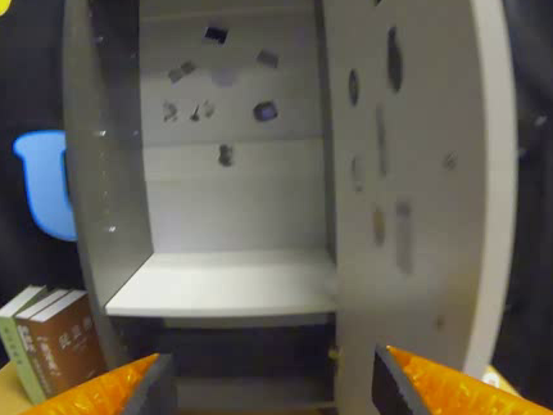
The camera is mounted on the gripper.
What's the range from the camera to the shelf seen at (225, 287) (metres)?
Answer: The depth is 0.651 m.
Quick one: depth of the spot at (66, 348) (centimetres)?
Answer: The depth is 64.7 cm.
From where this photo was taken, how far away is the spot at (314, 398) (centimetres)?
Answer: Its depth is about 57.9 cm.
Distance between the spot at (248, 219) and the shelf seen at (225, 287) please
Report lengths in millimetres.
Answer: 235 mm
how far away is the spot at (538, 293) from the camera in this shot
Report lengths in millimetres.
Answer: 1128 mm, roughly.
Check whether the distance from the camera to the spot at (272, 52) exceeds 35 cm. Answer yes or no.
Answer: Yes
